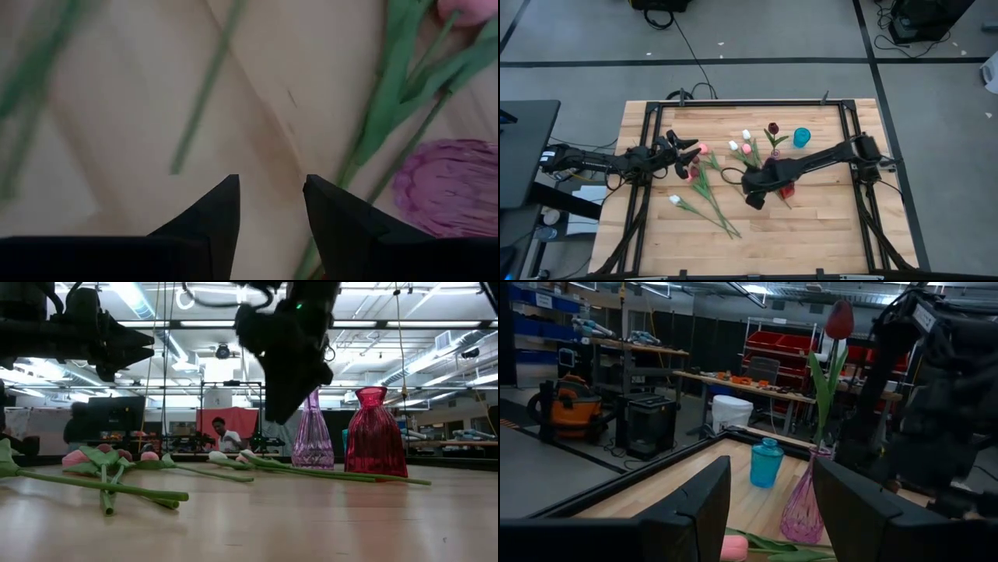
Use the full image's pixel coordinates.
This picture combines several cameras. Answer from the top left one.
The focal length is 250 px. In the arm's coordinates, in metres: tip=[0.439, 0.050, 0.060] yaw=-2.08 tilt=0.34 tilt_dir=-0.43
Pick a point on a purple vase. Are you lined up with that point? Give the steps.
Purple vase: at (447, 183)
Where the gripper would land: (269, 166)
Gap right in the picture ≈ 0.116 m
Gap up in the picture ≈ -0.009 m
Picture right, in the arm's axes = (cos(yaw), sin(yaw)) = (cos(-2.08), sin(-2.08)) = (-0.487, -0.873)
Picture up, in the arm's axes = (-sin(yaw), cos(yaw)) = (0.873, -0.487)
Move = gap right × picture right + gap up × picture up = 0.116 × (-0.487, -0.873) + (-0.009) × (0.873, -0.487) = (-0.064, -0.097) m
New position = tip + move = (0.439, 0.050) + (-0.064, -0.097) = (0.375, -0.047) m
Length of the move = √((-0.064)² + (-0.097)²) = 0.116 m
Lined up (within 0.02 m)? 0.116 ≥ 0.02, so no
